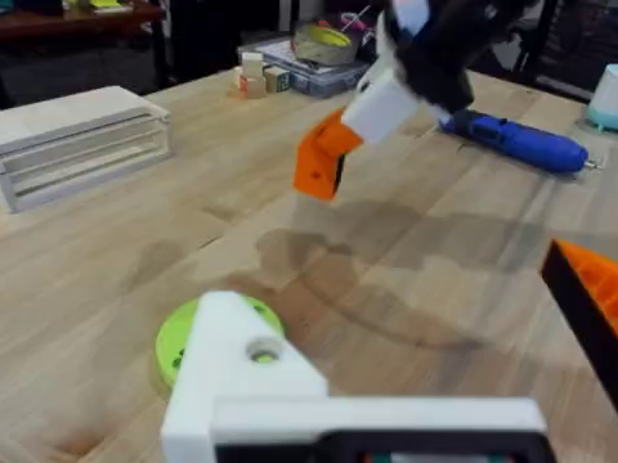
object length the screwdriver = 18.8 cm
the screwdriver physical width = 4.4 cm
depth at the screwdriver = 62.8 cm
